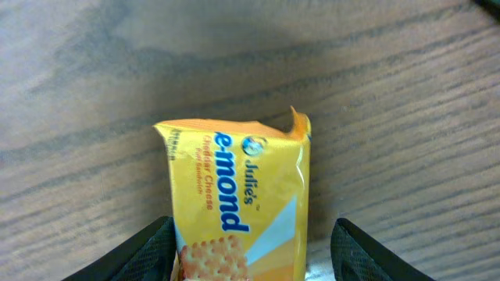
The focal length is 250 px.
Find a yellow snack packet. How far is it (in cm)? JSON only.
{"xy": [238, 161], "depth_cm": 7.9}
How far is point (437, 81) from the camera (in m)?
0.11
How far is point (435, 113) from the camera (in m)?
0.11
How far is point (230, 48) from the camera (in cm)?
11.4
